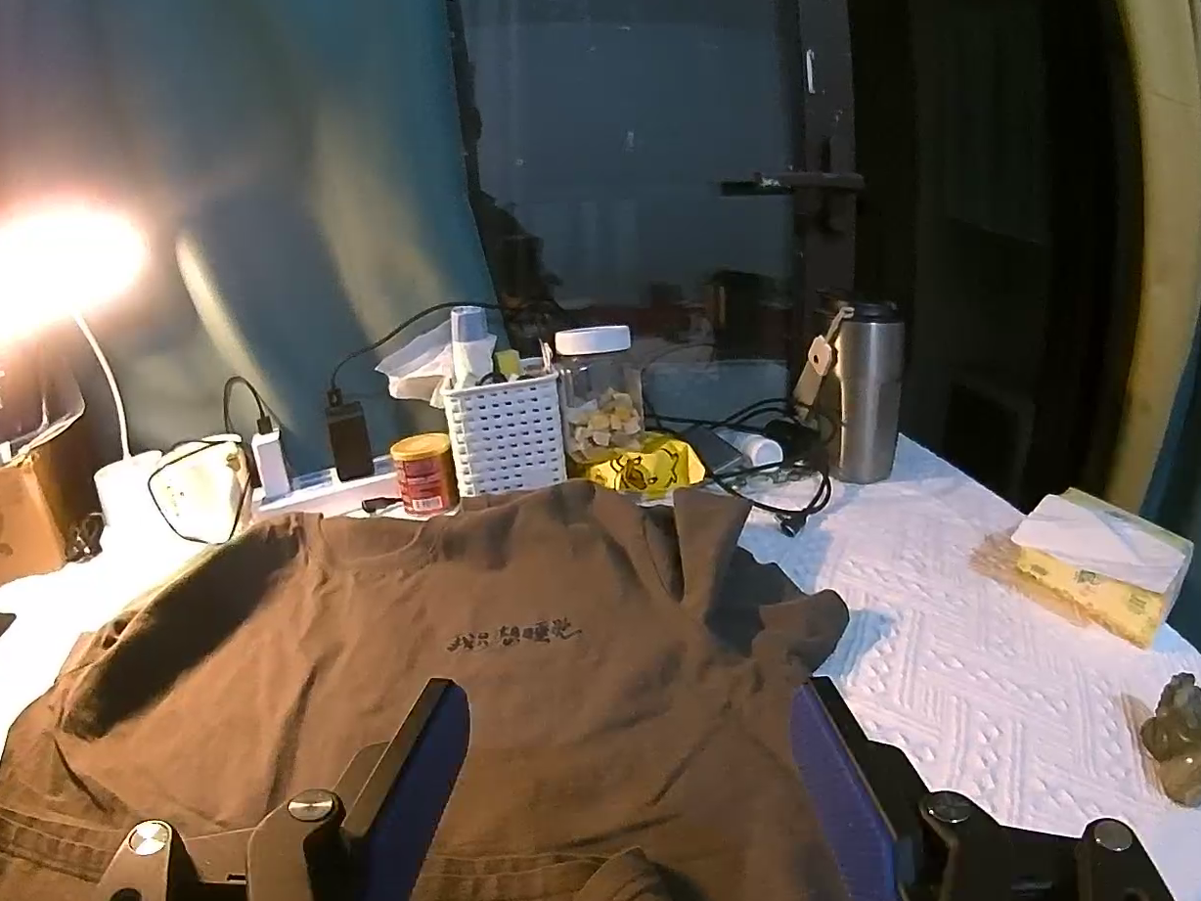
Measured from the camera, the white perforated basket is 494 mm away.
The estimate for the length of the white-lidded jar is 112 mm.
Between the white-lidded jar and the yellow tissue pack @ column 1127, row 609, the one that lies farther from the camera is the white-lidded jar.
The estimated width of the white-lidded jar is 69 mm.
